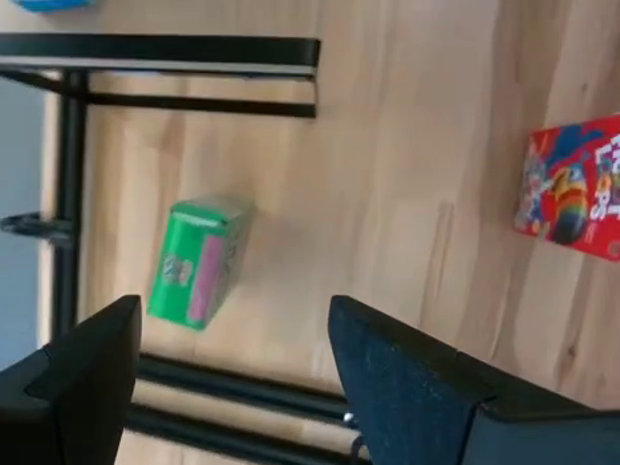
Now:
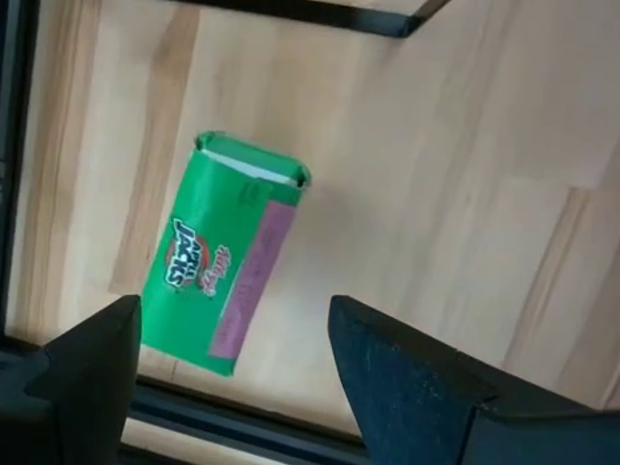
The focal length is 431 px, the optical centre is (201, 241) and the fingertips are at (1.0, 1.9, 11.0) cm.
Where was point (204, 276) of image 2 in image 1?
[182, 275]
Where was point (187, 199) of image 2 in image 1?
[171, 238]
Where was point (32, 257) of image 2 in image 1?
[93, 283]
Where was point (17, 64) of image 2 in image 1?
[76, 159]
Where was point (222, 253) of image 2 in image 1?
[187, 264]
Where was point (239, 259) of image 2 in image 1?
[196, 267]
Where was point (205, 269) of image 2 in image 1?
[182, 271]
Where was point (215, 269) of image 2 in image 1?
[185, 273]
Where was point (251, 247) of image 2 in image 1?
[201, 261]
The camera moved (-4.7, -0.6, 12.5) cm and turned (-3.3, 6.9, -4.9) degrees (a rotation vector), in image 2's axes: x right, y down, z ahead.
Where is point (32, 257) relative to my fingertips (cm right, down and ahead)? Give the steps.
Same point in image 1: (93, 283)
Lens distortion: small, but the point shifts too little to triangulate reliably
Depth by eye ≈ 28.4 cm
Right of the camera = (x − centre x) × depth / focal length = (32 − 201) × 28.4 / 431 = -11.1 cm
Down from the camera = (y − centre y) × depth / focal length = (257 − 241) × 28.4 / 431 = 1.1 cm
From the fingertips = (right, down, depth) − fingertips = (-11.1, 1.1, 28.4) − (1.0, 1.9, 11.0) = (-12.1, -0.8, 17.4) cm
Would the fingertips close on that exact spot? no
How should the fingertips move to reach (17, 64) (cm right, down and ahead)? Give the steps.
Same point in image 1: (76, 159)
Lens distortion: small
Corrected for the turn = (76, 159) rotated by (3.3, -6.9, 4.9) degrees = (24, 115)
Disparity in y = 115 − 64 = 51 px
Pixels from centre = 115 − 241 = -126 px
Depth = (focal length × move down − pixels from centre × move ahead) / disparity = (431 × (-0.6) − (-126) × 12.5) / 51 = (-258.6 − (-1575)) / 51 = 1316.4 / 51 = 25.8 cm
Right of the camera ≈ -11.2 cm
Down from the camera ≈ -10.7 cm
From the fingertips = (right, down, depth) − fingertips = (-11.2, -10.7, 25.8) − (1.0, 1.9, 11.0) = (-12.2, -12.6, 14.8) cm
Would the fingertips close on that exact spot? no
